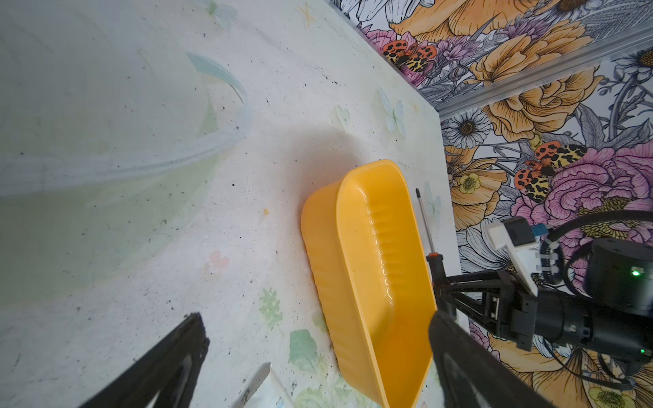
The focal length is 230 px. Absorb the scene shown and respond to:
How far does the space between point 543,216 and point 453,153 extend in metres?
0.287

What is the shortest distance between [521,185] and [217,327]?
81.6cm

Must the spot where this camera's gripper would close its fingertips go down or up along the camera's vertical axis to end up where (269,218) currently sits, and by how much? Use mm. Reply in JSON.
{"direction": "up", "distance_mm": 32}

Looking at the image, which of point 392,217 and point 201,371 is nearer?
point 201,371

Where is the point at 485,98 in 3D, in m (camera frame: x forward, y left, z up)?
(0.705, -0.512, 0.284)

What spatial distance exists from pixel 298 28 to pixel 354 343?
0.355 metres

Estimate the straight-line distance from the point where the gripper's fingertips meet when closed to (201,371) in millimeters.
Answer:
131

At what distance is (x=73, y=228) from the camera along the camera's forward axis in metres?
0.133

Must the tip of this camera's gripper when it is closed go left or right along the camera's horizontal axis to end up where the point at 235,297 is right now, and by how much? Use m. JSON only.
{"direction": "left", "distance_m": 0.069}

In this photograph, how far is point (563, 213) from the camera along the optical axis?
59.3 centimetres

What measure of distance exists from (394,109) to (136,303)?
498 millimetres

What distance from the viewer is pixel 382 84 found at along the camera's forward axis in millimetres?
461

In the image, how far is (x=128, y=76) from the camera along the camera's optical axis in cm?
16.2

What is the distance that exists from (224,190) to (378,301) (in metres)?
0.267

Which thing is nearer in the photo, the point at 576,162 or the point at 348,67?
the point at 348,67

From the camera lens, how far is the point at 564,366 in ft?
1.894

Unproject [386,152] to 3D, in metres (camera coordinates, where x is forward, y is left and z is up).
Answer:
(0.433, -0.126, 0.080)

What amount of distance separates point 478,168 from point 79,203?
877 mm

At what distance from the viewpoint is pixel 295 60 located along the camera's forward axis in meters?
0.289

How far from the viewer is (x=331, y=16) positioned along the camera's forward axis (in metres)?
0.364

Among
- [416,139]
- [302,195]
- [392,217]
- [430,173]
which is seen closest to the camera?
[302,195]

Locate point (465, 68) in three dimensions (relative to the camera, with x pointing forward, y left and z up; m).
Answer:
(0.606, -0.387, 0.319)

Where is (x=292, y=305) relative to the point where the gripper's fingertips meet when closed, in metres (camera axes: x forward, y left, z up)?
(0.137, 0.026, -0.051)

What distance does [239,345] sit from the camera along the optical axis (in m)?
0.189

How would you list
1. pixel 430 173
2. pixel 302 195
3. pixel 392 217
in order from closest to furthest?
pixel 302 195 → pixel 392 217 → pixel 430 173

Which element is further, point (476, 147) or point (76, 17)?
point (476, 147)

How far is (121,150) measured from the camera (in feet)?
0.504
